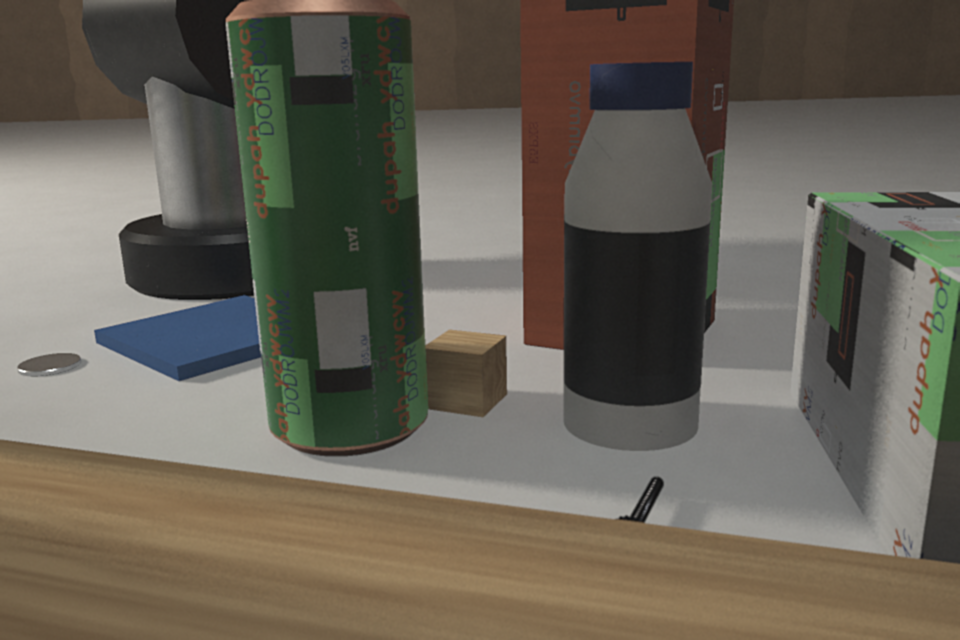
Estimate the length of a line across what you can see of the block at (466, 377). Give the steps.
Physical span ≈ 3.1 cm
Opposite edges: (466, 331), (466, 414)
Span in the image = 414 - 331 = 83 px
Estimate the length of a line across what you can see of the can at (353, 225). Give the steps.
Physical span ≈ 5.0 cm
Opposite edges: (248, 230), (419, 222)
Span in the image = √((419 - 248)² + (230 - 222)²) = 171 px
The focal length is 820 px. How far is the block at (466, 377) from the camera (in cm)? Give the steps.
Depth = focal length × physical span / span in the image = 820 × 3.1 / 83 = 30.6 cm
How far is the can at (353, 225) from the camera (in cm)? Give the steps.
Depth = focal length × physical span / span in the image = 820 × 5.0 / 171 = 24.0 cm
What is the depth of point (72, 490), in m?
0.201
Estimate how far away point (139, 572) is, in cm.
16.7
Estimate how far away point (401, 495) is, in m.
0.195
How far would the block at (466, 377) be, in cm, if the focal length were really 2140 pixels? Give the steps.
Depth = focal length × physical span / span in the image = 2140 × 3.1 / 83 = 79.9 cm
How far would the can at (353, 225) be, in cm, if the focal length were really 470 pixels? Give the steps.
Depth = focal length × physical span / span in the image = 470 × 5.0 / 171 = 13.7 cm
